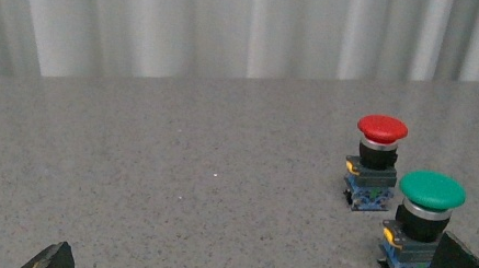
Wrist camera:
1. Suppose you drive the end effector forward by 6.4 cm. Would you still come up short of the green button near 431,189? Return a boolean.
true
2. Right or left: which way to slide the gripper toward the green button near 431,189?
right
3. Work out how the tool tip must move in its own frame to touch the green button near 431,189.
13.1 cm to the right / 8.1 cm down / 14.7 cm forward
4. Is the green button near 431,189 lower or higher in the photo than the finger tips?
higher
